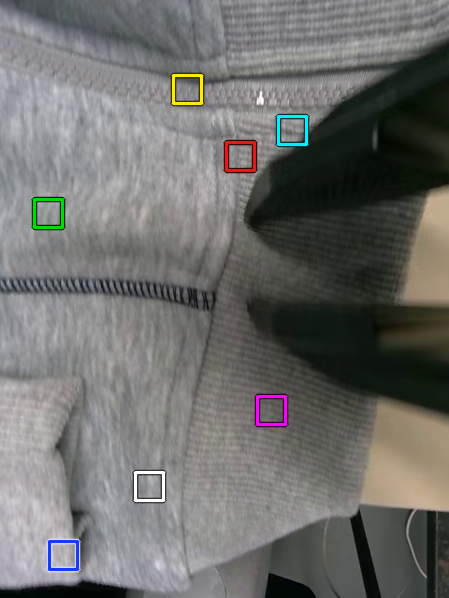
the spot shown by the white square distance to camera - 10.0 centimeters
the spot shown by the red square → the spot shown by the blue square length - 11.6 centimeters
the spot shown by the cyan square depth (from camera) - 9.2 centimeters
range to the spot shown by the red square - 9.5 centimeters
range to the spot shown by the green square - 9.6 centimeters
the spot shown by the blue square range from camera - 9.7 centimeters
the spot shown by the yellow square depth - 9.5 centimeters
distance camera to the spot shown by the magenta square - 9.8 centimeters
